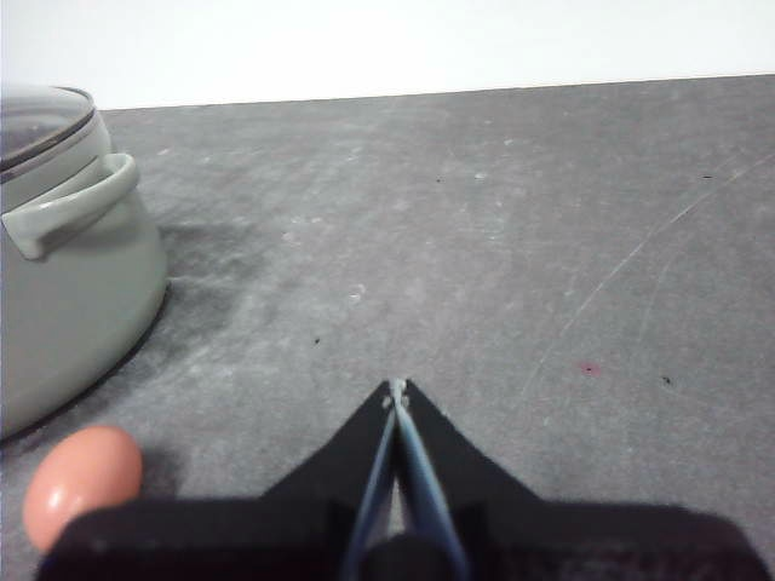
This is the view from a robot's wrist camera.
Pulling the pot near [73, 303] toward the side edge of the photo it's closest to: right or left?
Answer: left
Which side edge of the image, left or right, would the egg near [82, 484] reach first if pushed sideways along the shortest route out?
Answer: left
